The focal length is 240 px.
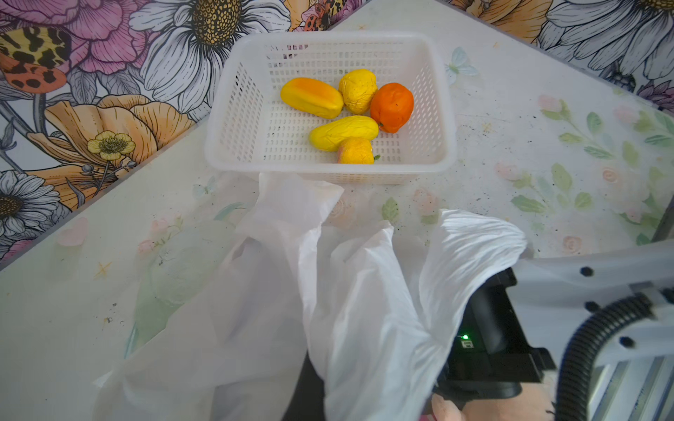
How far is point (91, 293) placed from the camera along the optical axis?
37.3 centimetres

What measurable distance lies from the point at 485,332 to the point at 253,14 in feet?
1.908

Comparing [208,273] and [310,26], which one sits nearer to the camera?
[208,273]

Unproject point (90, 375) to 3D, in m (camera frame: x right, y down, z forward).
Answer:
(-0.332, 0.227, 0.330)

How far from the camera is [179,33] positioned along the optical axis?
0.396m

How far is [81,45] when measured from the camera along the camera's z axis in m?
0.326

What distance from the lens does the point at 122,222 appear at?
1.366ft

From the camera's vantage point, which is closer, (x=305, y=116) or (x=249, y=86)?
(x=249, y=86)

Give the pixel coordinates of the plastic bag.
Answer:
(364, 292)

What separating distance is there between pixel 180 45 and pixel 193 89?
0.078 metres

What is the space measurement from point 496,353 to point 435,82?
346 mm

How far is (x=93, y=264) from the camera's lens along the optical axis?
390 millimetres

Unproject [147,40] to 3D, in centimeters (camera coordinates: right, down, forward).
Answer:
(-28.4, -23.9, 37.1)

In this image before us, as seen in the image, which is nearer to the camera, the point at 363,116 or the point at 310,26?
the point at 363,116

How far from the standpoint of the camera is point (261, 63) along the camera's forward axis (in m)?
0.450

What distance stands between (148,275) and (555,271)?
492 mm

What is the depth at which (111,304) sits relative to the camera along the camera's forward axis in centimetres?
36.5

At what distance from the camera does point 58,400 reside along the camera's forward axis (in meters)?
0.321
